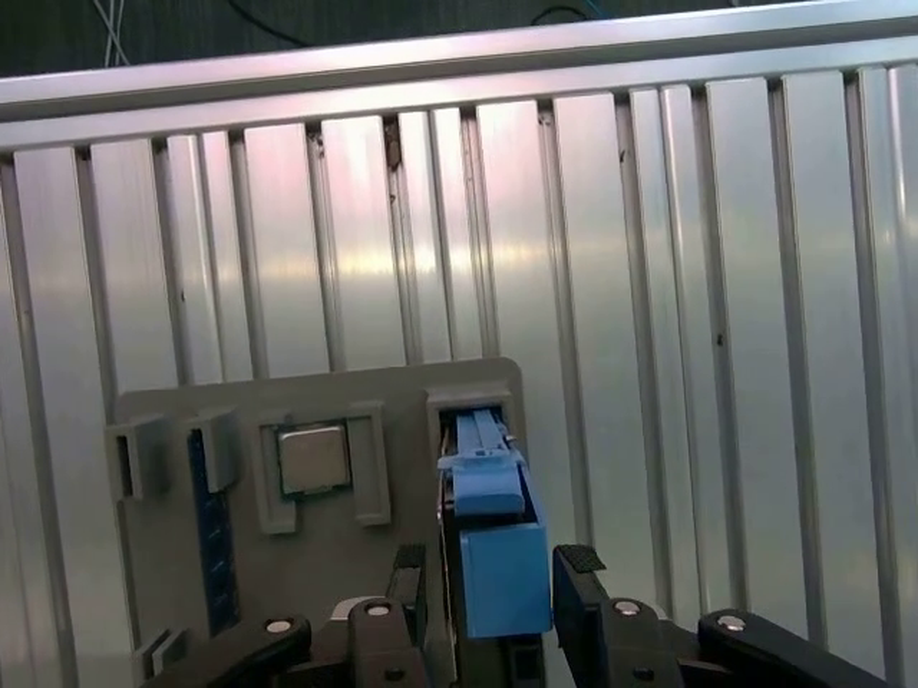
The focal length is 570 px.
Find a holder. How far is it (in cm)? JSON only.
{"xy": [346, 409], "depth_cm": 28.1}
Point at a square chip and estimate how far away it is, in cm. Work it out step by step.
Position in the image: (313, 459)
Opposite edges: (280, 463), (348, 456)
Apparent size = √((348 - 280)² + (463 - 456)²) = 68 px
Actual size ≈ 3.2 cm
Distance from the camera = focal length × actual size / apparent size = 570 × 3.2 / 68 = 26.8 cm
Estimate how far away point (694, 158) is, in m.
0.294
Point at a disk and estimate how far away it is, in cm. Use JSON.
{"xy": [495, 532], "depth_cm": 13.6}
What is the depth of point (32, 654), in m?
0.299
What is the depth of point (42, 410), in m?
0.297
